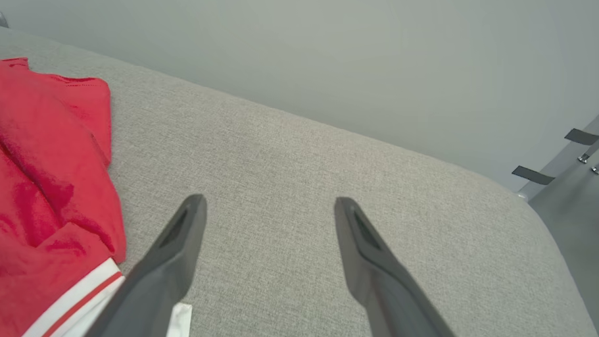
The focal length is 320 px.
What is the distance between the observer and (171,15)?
0.564 m

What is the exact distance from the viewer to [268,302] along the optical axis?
0.221 m

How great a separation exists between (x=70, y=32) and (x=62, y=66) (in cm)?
38.8

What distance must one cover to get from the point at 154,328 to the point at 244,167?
252 millimetres

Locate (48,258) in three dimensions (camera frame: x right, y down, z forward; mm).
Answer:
(-154, 56, 179)

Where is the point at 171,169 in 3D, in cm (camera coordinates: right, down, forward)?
(-11.5, 0.1, 28.1)

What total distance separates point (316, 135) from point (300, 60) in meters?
0.219

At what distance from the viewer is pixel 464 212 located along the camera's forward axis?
0.365 meters

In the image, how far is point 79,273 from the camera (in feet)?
0.587

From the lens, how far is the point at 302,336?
0.213m

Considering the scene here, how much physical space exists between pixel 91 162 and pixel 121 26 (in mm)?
503

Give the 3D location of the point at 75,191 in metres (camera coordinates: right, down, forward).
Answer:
(-0.151, 0.016, 0.201)

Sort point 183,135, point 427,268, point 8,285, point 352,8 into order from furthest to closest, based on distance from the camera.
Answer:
1. point 352,8
2. point 183,135
3. point 427,268
4. point 8,285

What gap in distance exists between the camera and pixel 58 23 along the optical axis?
63.1 centimetres

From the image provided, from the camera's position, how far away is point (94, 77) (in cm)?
35.8

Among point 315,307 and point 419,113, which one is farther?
point 419,113

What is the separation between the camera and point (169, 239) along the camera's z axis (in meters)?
0.082

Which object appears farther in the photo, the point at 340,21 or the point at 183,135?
the point at 340,21

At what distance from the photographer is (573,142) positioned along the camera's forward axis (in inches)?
21.79

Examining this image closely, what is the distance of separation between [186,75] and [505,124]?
575mm

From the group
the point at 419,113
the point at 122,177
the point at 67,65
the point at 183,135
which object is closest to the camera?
the point at 122,177

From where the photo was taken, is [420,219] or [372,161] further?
[372,161]

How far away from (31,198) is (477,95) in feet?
1.927
